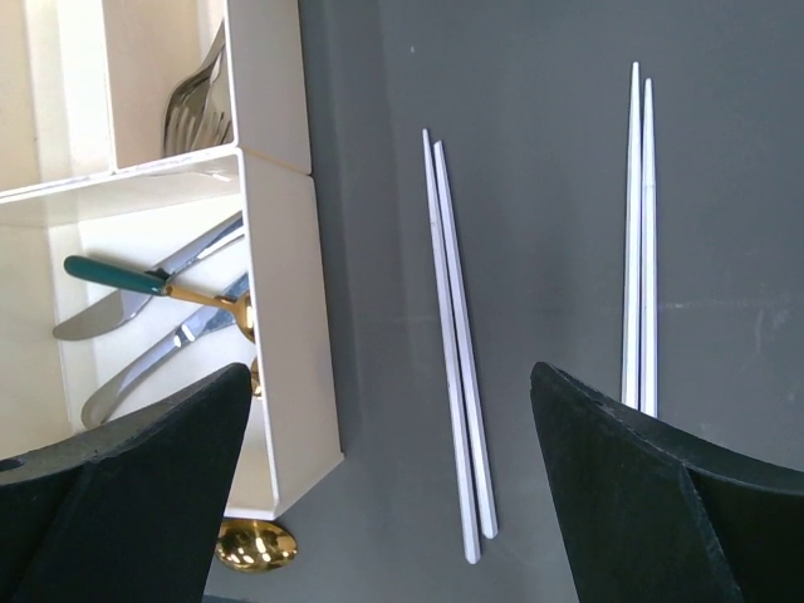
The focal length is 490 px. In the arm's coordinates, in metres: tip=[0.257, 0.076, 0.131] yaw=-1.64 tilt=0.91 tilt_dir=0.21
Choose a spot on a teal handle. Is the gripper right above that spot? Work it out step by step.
Teal handle: pixel (93, 270)
Spot straight below the gripper: (465, 342)
Error right in the picture: about -0.240 m
Error up in the picture: about 0.039 m
Picture right, in the arm's axes = (cos(yaw), sin(yaw)) = (cos(-1.64), sin(-1.64)) = (-0.069, -0.998)
Picture up, in the arm's axes = (-sin(yaw), cos(yaw)) = (0.998, -0.069)
Move = error right * picture right + error up * picture up = -0.240 * (-0.069, -0.998) + 0.039 * (0.998, -0.069) = (0.055, 0.237) m
New position = tip + move = (0.257, 0.076) + (0.055, 0.237) = (0.312, 0.313) m
Length of the move = sqrt(0.055^2 + 0.237^2) = 0.243 m
Lined up (within 0.02 m)? 0.243 >= 0.02, so no
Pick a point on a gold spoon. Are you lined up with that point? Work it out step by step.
Gold spoon: pixel (253, 545)
Spot straight below the gripper: (465, 342)
Error right in the picture: about -0.132 m
Error up in the picture: about -0.131 m
Picture right, in the arm's axes = (cos(yaw), sin(yaw)) = (cos(-1.64), sin(-1.64)) = (-0.069, -0.998)
Picture up, in the arm's axes = (-sin(yaw), cos(yaw)) = (0.998, -0.069)
Move = error right * picture right + error up * picture up = -0.132 * (-0.069, -0.998) + (-0.131) * (0.998, -0.069) = (-0.122, 0.141) m
New position = tip + move = (0.257, 0.076) + (-0.122, 0.141) = (0.135, 0.217) m
Length of the move = sqrt((-0.122)^2 + 0.141^2) = 0.186 m
Lined up (within 0.02 m)? 0.186 >= 0.02, so no
